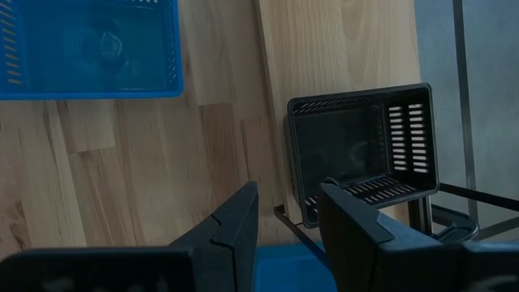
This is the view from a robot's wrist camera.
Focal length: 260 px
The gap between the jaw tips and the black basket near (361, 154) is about 9.9 inches.
